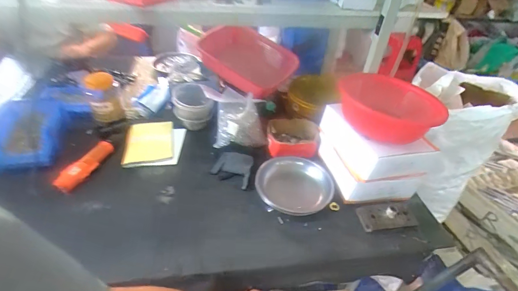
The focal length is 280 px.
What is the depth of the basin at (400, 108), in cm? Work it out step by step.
Edge pixels: (338, 88), (448, 116)
Physical size parallel to the image plane ~ 31.9 cm
Size in pixels = sqrt((448 - 338)**2 + (116 - 88)**2) = 114 px
Distance = focal length * physical size / size in pixels = 280 * 31.9 / 114 = 78.4 cm
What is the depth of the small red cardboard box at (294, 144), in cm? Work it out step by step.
Edge pixels: (267, 137), (319, 137)
Physical size parallel to the image plane ~ 17.2 cm
Size in pixels = 319 - 267 = 52 px
Distance = focal length * physical size / size in pixels = 280 * 17.2 / 52 = 92.6 cm
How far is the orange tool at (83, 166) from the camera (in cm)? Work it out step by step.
Edge pixels: (56, 187), (112, 144)
Physical size parallel to the image plane ~ 19.5 cm
Size in pixels = sqrt((112 - 56)**2 + (187 - 144)**2) = 71 px
Distance = focal length * physical size / size in pixels = 280 * 19.5 / 71 = 76.9 cm
